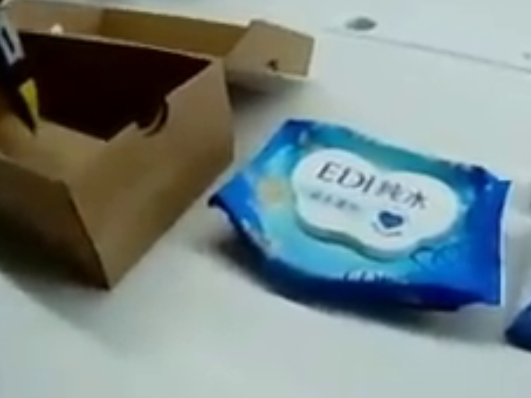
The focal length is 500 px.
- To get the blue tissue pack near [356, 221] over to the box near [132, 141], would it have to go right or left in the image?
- Left
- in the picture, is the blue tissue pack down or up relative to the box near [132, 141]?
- Down
